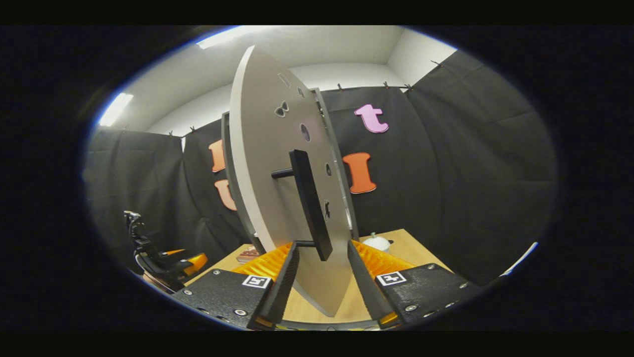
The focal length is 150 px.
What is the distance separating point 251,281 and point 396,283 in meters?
0.083

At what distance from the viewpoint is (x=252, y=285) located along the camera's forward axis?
0.055m

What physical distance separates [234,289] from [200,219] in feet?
3.436

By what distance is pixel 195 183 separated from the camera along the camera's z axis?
0.742m

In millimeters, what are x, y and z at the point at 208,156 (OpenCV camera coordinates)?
(-713, -188, 784)

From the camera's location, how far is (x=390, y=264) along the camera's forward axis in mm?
82

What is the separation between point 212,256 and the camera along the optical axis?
750 mm

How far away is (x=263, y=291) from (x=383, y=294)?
64mm

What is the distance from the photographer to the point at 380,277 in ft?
0.204

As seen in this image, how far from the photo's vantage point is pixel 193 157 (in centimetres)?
73.2

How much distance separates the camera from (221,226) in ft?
2.640

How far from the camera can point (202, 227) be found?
2.424 ft

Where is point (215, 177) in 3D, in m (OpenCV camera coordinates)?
(-0.656, -0.023, 0.805)

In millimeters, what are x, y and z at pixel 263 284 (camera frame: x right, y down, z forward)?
(-30, 65, 58)

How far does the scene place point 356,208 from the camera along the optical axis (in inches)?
30.86
